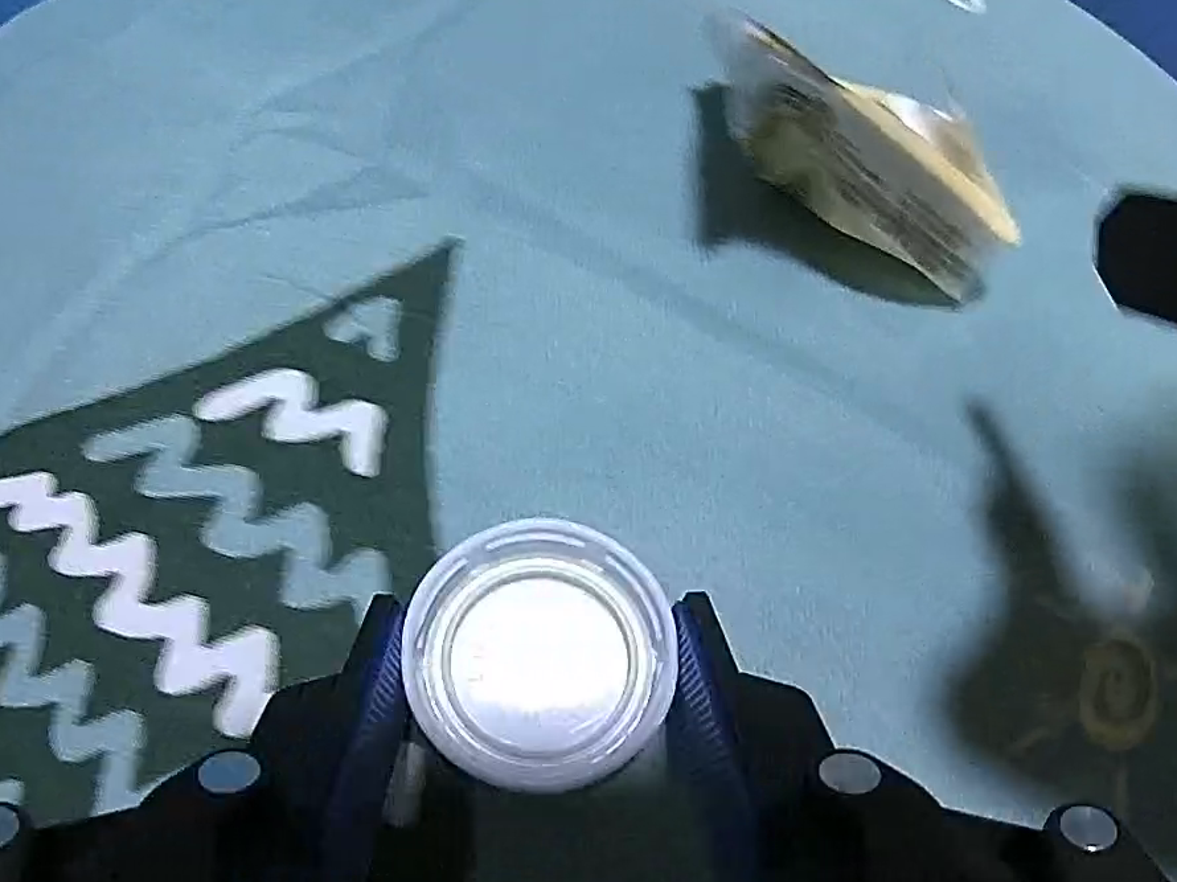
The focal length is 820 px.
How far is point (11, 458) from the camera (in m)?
0.145
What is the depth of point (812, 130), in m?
0.135
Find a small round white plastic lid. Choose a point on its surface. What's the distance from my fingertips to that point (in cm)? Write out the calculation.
Where the fingertips would meet: at (537, 644), depth ≈ 13.1 cm
Small round white plastic lid: at (540, 672), depth ≈ 11.7 cm
Ahead = object depth - fingertip depth = 11.7 - 13.1 = -1.4 cm
Right of the fingertips ≈ 0.0 cm
Down from the fingertips ≈ 0.1 cm
Total distance = √(ahead² + right² + down²) = √((-1.4)² + 0.0² + 0.1²) = 1.4 cm
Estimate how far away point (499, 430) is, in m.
0.147
